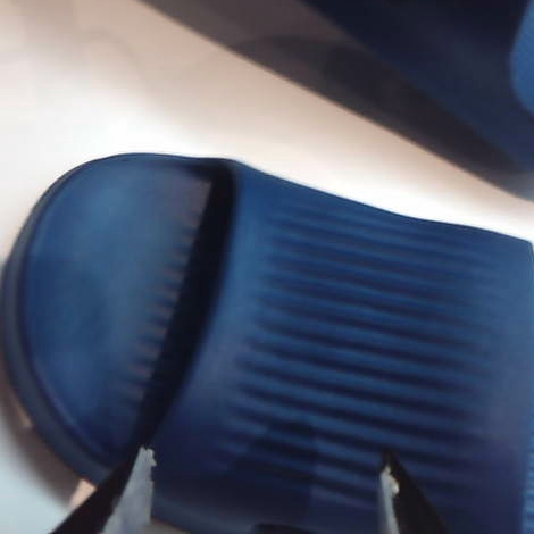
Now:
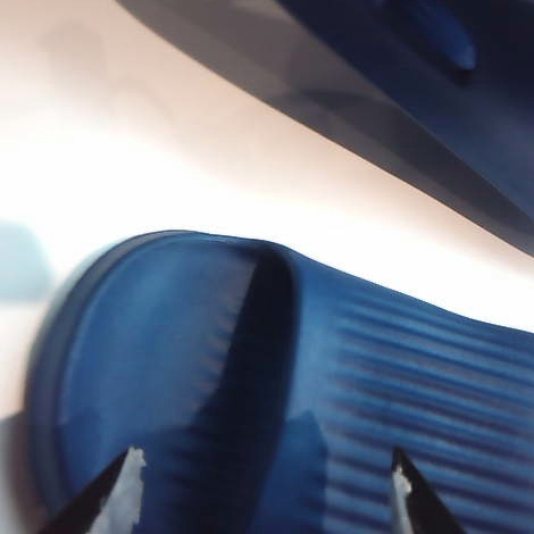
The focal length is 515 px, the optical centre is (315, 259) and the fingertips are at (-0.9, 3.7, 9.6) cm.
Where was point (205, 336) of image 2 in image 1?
[163, 249]
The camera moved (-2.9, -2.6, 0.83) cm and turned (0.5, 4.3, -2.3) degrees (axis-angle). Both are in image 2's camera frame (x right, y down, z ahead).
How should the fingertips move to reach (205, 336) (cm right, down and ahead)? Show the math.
In image 1: (163, 249)
Lens distortion: small
Corrected for the turn = (163, 249) rotated by (-0.5, -4.3, 2.3) degrees = (120, 246)
Disparity in y = 246 - 336 = -90 px
Pixels from centre = 246 - 259 = -13 px
Depth = (focal length * move down - pixels from centre * move ahead) / disparity = (515 * (-2.6) - (-13) * 0.83) / (-90) = (-1339 - (-10.79)) / (-90) = -1328.21 / (-90) = 14.8 cm
Right of the camera = (x - centre x) * depth / focal length = (205 - 315) * 14.8 / 515 = -3.2 cm
Down from the camera = (y - centre y) * depth / focal length = (336 - 259) * 14.8 / 515 = 2.2 cm
Offset = (right, down, depth) - fingertips = (-3.2, 2.2, 14.8) - (-0.9, 3.7, 9.6) = (-2.3, -1.5, 5.2) cm
Between the fingers? no
